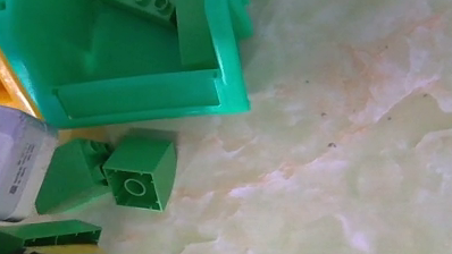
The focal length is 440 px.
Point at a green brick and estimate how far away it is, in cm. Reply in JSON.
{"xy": [75, 181], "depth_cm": 25.3}
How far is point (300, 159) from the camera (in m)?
0.265
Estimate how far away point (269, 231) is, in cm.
26.0
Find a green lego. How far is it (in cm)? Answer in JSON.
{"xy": [141, 167], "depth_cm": 25.0}
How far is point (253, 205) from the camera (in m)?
0.264
